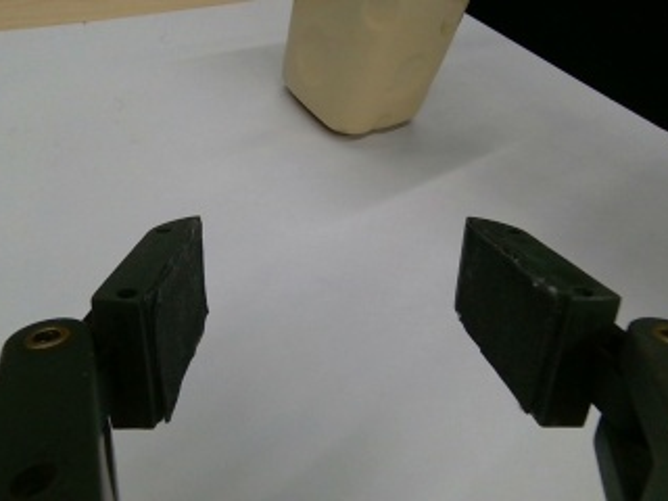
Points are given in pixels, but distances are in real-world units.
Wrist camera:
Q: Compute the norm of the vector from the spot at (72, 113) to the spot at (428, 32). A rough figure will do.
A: I'd say 8 inches.
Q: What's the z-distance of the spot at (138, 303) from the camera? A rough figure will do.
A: The depth is 3 inches.
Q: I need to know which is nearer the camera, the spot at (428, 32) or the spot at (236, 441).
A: The spot at (236, 441), I think.
